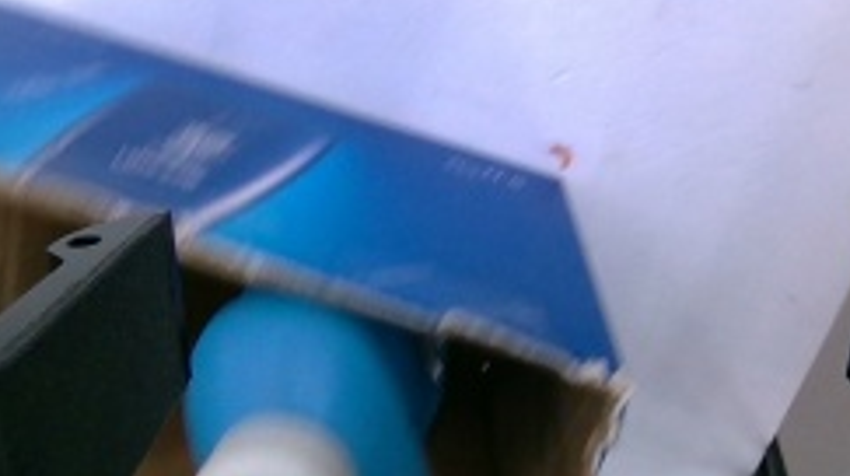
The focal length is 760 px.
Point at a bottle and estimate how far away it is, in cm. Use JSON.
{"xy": [306, 446], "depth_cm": 15.4}
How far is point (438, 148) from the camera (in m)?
0.31
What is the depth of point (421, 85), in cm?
31.3
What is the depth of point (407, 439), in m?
0.18
